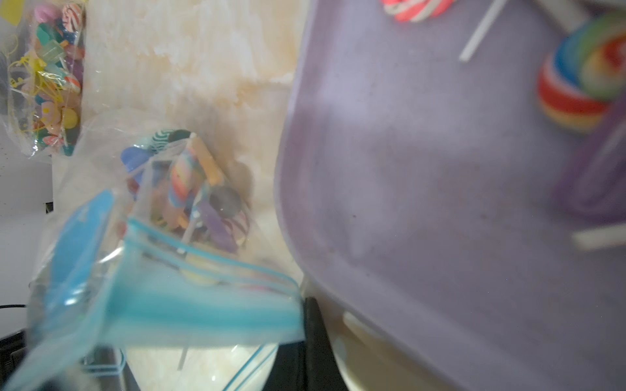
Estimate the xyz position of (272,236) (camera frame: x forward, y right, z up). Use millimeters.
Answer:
(107, -16, -22)

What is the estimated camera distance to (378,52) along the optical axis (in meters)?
0.07

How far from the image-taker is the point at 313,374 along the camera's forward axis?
5.9cm

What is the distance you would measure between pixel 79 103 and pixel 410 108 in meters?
0.37

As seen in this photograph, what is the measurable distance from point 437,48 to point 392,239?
5.6cm

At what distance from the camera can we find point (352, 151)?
79 millimetres

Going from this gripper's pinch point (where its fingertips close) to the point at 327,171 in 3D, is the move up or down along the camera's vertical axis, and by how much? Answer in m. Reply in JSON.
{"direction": "up", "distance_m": 0.057}

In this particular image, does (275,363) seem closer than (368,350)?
Yes

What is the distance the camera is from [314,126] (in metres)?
0.09

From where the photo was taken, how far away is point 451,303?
2.63 inches

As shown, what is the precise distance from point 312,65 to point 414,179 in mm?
54

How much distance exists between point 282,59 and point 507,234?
9.8 cm

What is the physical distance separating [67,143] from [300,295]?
36.9 centimetres

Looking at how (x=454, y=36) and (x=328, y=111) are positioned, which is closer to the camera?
(x=454, y=36)

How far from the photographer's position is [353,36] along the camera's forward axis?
75mm

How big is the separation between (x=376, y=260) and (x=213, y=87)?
0.391 feet

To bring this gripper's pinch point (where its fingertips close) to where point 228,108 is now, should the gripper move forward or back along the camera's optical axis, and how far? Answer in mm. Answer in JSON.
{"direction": "forward", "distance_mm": 24}

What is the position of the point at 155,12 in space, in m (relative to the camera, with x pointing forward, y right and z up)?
(0.154, -0.106, 0.116)

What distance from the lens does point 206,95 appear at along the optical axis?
12.8 centimetres

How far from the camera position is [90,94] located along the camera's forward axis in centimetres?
24.2

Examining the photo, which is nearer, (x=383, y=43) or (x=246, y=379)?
(x=383, y=43)

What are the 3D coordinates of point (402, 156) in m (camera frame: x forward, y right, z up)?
(0.071, 0.031, 0.010)

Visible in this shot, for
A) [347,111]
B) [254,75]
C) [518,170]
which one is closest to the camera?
[518,170]

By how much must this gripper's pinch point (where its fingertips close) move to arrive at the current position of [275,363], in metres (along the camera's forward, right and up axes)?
(-0.032, -0.009, 0.004)

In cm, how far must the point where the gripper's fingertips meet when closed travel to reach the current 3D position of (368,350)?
2.7

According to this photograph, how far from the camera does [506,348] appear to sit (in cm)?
6.0

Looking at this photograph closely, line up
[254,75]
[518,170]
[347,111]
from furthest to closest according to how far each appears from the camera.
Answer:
[254,75] → [347,111] → [518,170]
